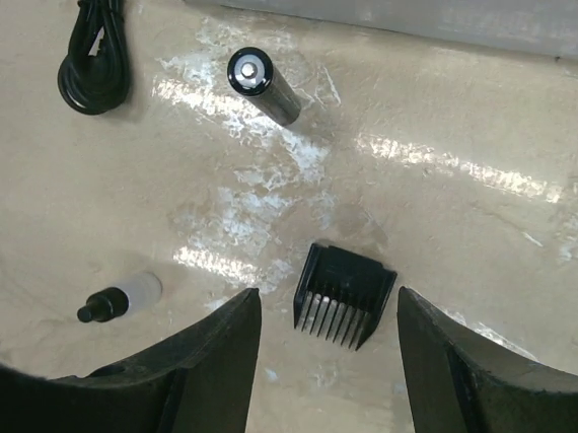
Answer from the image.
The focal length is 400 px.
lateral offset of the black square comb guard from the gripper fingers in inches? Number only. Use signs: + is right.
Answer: 0.3
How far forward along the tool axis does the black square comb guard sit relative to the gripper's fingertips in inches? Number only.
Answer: 1.6
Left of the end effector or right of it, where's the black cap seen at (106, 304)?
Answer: left
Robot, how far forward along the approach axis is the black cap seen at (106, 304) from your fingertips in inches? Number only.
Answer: 0.9
